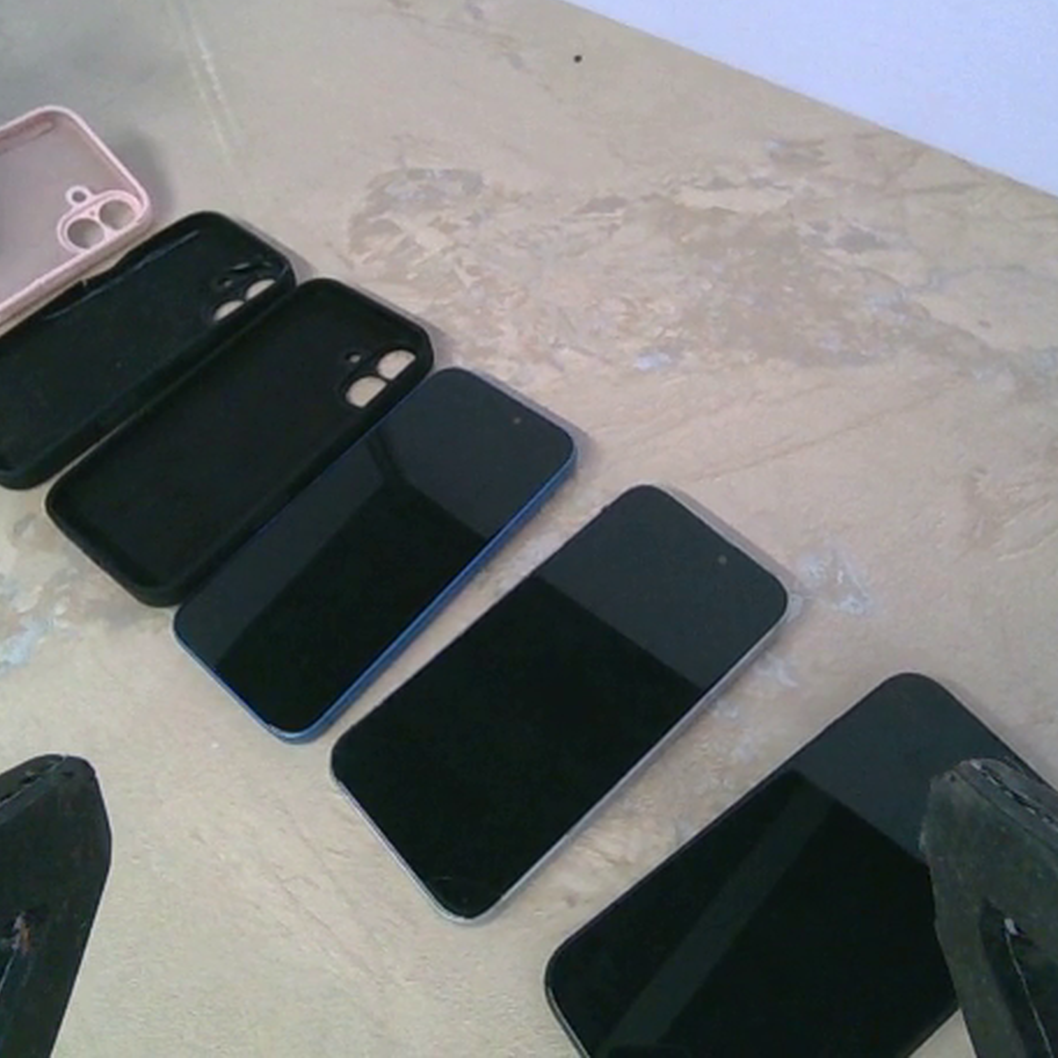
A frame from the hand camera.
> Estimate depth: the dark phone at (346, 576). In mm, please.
312
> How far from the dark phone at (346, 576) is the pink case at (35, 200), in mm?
277
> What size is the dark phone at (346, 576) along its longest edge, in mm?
145
